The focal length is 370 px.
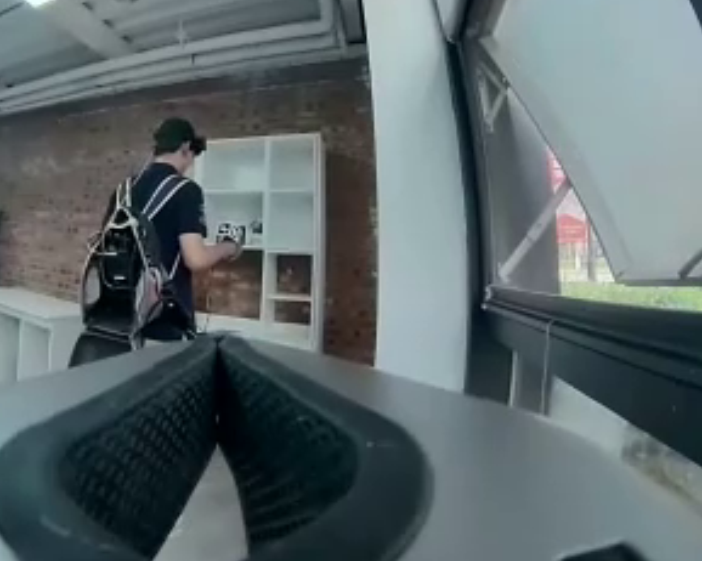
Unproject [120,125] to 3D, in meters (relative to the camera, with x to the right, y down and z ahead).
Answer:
(-1.795, -1.173, 2.300)

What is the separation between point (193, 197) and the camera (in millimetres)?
1265

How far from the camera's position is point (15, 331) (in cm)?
208.3

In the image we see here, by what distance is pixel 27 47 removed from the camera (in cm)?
185.1

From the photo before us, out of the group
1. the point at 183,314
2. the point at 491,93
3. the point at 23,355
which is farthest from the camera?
the point at 23,355

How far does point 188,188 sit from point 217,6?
1632 millimetres

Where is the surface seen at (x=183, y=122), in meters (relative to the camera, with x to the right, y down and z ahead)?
(-0.699, -0.661, 1.345)

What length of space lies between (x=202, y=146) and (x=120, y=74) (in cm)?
141.1

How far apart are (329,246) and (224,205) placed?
67.6cm

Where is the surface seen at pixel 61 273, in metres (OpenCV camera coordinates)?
(-2.270, 0.090, 2.389)

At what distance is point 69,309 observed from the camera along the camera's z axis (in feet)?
6.975

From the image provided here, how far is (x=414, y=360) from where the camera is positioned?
1.089 m

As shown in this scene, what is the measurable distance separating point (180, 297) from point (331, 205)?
48.57 inches

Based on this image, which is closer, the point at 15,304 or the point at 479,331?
the point at 479,331

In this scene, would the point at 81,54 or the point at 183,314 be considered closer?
the point at 183,314

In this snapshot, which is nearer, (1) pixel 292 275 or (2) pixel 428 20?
(2) pixel 428 20

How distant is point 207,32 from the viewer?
2.154 m

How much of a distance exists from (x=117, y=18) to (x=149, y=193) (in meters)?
1.865

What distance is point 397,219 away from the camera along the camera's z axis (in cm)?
107.7

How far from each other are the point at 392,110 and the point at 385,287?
525 millimetres

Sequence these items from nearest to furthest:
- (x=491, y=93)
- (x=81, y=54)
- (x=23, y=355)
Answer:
(x=491, y=93), (x=23, y=355), (x=81, y=54)

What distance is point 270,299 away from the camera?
2.104m

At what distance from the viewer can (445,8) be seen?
39.65 inches
